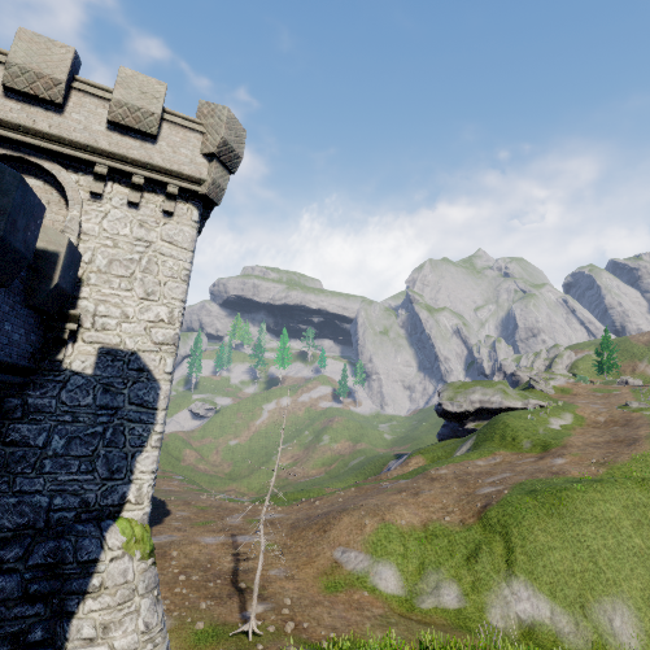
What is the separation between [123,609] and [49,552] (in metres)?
2.22

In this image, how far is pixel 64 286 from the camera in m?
10.6

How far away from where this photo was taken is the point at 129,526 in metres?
11.5

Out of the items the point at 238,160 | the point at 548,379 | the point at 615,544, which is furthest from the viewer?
the point at 548,379

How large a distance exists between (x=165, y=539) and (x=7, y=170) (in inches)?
909

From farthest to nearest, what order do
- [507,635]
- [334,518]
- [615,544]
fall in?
1. [334,518]
2. [615,544]
3. [507,635]

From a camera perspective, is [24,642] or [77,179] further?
[77,179]

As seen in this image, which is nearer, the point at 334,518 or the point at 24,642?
the point at 24,642

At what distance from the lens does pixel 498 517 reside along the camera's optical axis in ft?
78.2

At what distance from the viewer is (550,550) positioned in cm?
2138

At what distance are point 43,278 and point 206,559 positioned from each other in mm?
18361

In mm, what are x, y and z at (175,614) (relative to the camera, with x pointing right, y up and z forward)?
(-5659, -10993, 17345)

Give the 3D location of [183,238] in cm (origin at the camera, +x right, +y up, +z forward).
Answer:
(-452, 287, 1346)

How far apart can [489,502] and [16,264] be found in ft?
85.8

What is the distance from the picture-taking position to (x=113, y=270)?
12.4 meters

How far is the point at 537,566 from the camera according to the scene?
2104cm

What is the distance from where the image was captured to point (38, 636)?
403 inches

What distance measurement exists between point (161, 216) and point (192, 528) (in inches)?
851

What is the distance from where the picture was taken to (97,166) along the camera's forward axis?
40.4ft

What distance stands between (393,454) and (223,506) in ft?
132

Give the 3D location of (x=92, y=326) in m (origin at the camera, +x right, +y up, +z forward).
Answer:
(-6.45, 0.04, 12.03)

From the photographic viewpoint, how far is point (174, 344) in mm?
13008

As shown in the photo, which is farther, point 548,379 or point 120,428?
point 548,379
